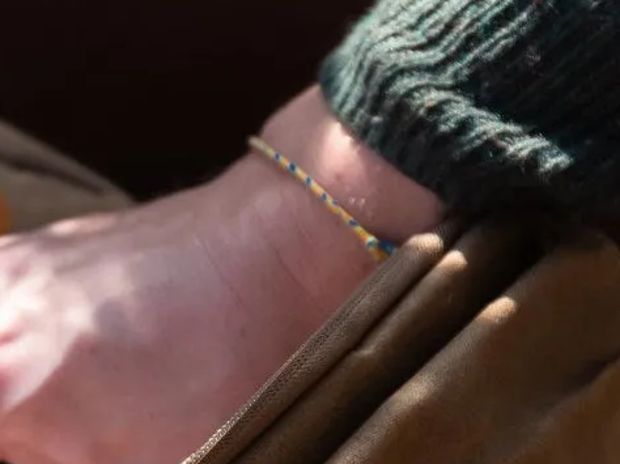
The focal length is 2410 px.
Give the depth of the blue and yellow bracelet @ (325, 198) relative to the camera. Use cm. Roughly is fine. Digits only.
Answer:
61
